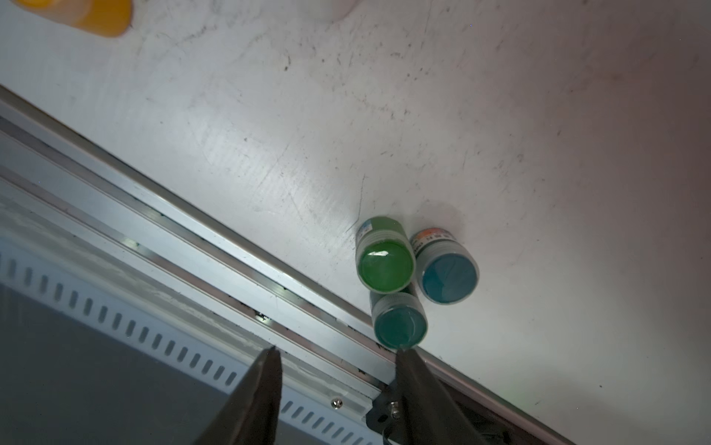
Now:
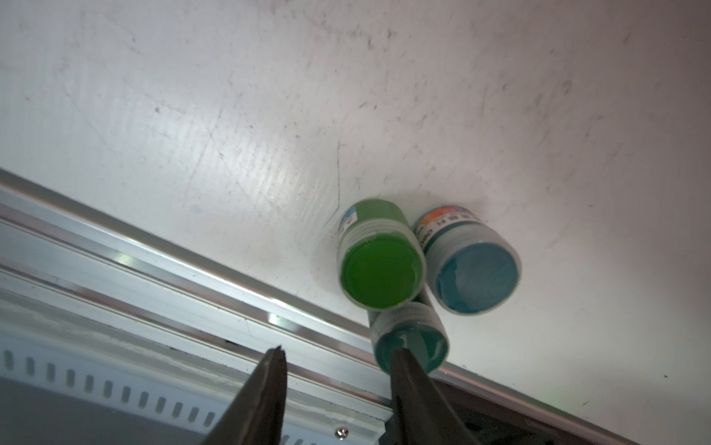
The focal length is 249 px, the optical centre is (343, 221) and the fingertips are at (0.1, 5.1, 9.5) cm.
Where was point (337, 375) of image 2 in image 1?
[339, 352]
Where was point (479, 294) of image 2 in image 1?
[449, 290]
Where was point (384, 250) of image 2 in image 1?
[390, 251]
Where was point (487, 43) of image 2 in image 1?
[468, 124]
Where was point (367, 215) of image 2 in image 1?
[379, 226]
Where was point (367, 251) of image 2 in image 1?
[378, 250]
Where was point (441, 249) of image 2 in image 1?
[427, 255]
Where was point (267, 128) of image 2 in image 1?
[316, 160]
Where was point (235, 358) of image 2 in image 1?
[261, 328]
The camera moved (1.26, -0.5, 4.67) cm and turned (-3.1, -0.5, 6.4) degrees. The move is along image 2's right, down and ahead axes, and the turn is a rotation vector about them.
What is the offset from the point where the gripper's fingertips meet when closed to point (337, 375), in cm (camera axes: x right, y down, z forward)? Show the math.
Same point in image 1: (339, 352)
Lens distortion: small
Without the rotation = (339, 352) rotated by (3.1, 0.5, -6.4) degrees = (355, 335)
Parallax in y = 335 − 375 = -40 px
Pixels from centre = 335 − 221 = 114 px
Depth = (focal length × move down − pixels from centre × move ahead) ÷ parallax = (249 × (-0.5) − 114 × 4.67) ÷ (-40) = (-124.5 − 532.38) ÷ (-40) = -656.88 ÷ (-40) = 16.4 cm
Right of the camera ≈ -0.4 cm
Down from the camera ≈ 9.4 cm
From the fingertips = (right, down, depth) − fingertips = (-0.4, 9.4, 16.4) − (0.1, 5.1, 9.5) = (-0.5, 4.3, 6.9) cm
If I closed now, would that point be between the fingertips? no
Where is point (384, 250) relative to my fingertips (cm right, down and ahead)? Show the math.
Same point in image 1: (390, 251)
Lens distortion: small, but non-square pixels can throw off triangulation
Depth ≈ 8.9 cm
Right of the camera = (x − centre x) × depth ÷ focal length = (384 − 343) × 8.9 ÷ 249 = 1.5 cm
Down from the camera = (y − centre y) × depth ÷ focal length = (250 − 221) × 8.9 ÷ 249 = 1.0 cm
From the fingertips = (right, down, depth) − fingertips = (1.5, 1.0, 8.9) − (0.1, 5.1, 9.5) = (1.4, -4.1, -0.6) cm
If I closed now, would that point be between the fingertips? no
